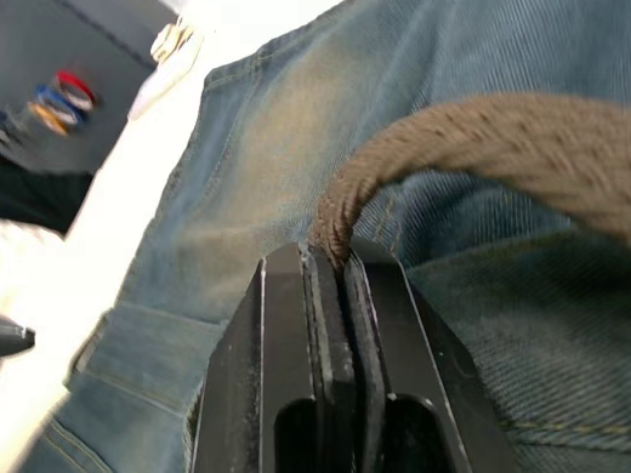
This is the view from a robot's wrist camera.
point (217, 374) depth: 6.2 centimetres
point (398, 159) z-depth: 6.9 centimetres
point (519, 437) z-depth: 7.5 centimetres
